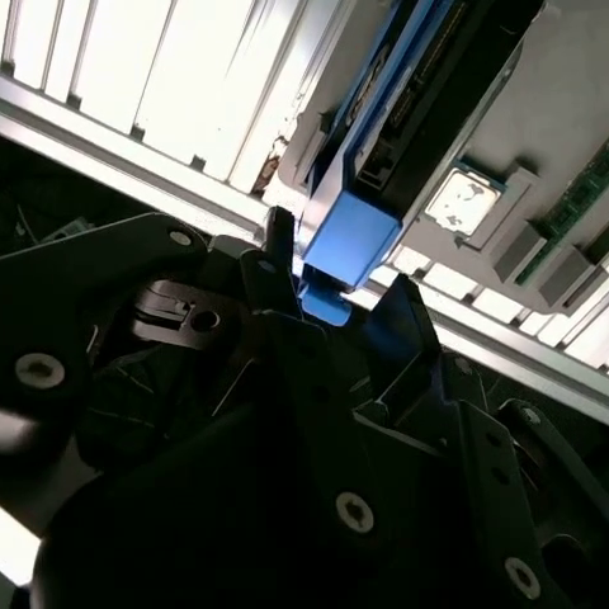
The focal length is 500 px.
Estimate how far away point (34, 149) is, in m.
0.309
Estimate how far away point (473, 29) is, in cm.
12.5
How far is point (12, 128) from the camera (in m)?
0.303
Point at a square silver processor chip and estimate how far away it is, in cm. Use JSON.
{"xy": [467, 196], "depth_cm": 28.5}
